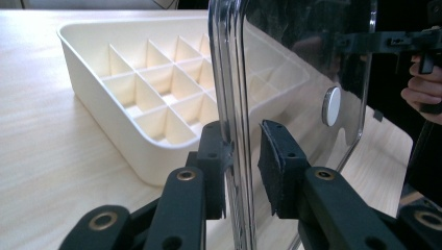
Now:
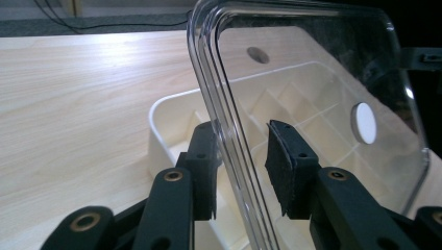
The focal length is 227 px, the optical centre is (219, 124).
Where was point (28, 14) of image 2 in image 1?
out of view
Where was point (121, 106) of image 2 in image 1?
[52, 56]
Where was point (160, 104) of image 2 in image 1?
[69, 26]
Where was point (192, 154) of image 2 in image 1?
on the gripper
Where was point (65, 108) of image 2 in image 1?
out of view
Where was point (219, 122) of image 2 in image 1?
moved
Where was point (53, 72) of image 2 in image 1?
out of view
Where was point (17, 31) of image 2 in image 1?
out of view
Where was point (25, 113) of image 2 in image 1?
out of view
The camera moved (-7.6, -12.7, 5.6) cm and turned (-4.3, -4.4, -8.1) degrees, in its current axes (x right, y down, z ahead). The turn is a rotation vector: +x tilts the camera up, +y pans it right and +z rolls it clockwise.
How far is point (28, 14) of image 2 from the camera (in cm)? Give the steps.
In image 1: out of view, so can't triangulate
Estimated depth ≈ 108.4 cm
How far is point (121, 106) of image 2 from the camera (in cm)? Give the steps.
In image 1: (52, 56)
Lens distortion: small
Without the rotation = (52, 56) rotated by (4.3, 4.4, 8.1) degrees = (85, 20)
Parallax in y = 20 - 106 = -86 px
Pixels from centre = 20 - 124 = -104 px
Depth = (focal length * move down - pixels from centre * move ahead) / parallax = (227 * (-12.7) - (-104) * 5.6) / (-86) = (-2882.9 - (-582.4)) / (-86) = -2300.5 / (-86) = 26.8 cm
